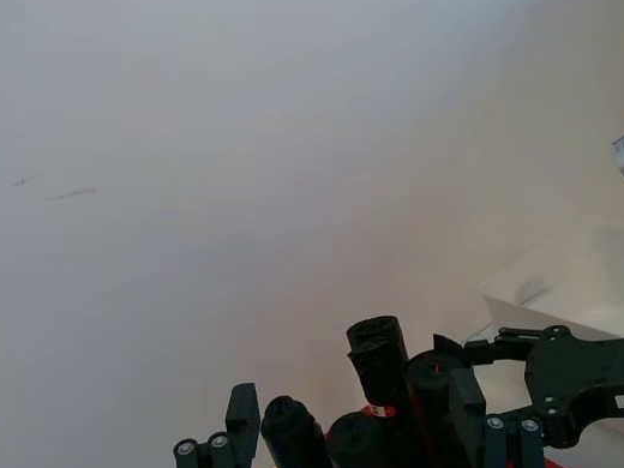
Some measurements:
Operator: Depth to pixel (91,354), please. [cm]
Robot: The camera is 43.4 centimeters from pixel (91,354).
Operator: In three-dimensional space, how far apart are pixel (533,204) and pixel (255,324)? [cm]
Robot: 42.9 centimeters
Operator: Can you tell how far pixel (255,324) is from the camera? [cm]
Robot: Its depth is about 49.8 centimeters.
